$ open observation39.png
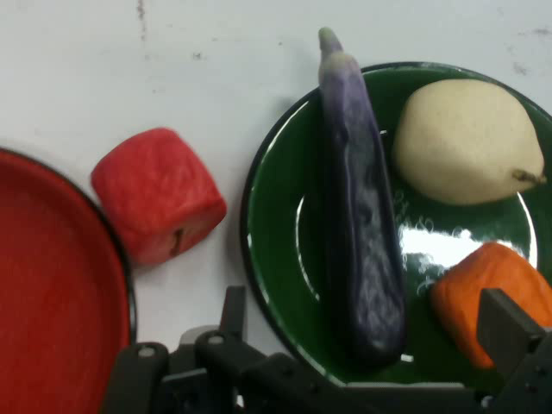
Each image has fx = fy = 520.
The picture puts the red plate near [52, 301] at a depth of 31 cm.
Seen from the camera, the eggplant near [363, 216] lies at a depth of 28 cm.
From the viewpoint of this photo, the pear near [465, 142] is 29 cm away.
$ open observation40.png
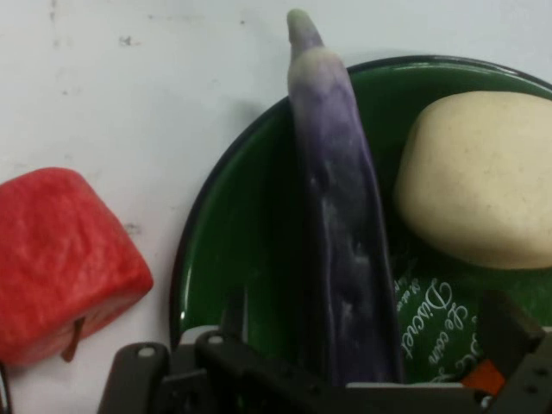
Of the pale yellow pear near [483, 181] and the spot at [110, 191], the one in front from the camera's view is the pale yellow pear near [483, 181].
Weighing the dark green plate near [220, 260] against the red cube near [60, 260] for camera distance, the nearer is the red cube.
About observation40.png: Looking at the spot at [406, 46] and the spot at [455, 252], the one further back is the spot at [406, 46].
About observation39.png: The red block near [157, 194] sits 28 cm from the camera.
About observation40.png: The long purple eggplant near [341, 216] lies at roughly 20 cm from the camera.
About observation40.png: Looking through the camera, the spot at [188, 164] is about 26 cm away.
